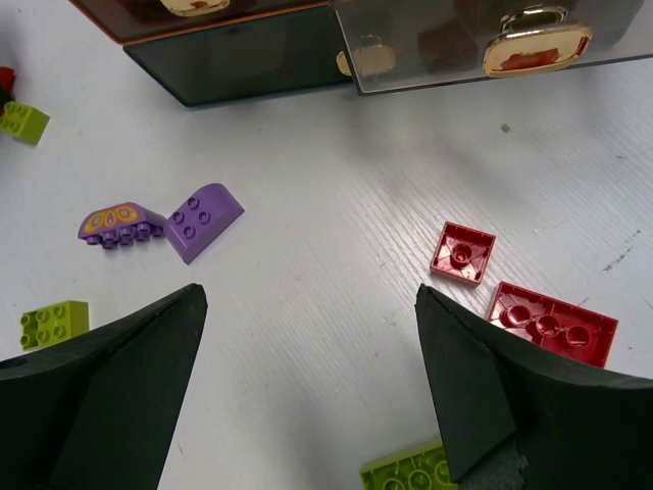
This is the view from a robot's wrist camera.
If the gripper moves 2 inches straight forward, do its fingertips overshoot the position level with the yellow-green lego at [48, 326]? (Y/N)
N

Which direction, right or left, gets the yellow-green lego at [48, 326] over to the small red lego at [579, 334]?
right

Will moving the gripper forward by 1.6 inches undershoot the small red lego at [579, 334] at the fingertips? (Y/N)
N

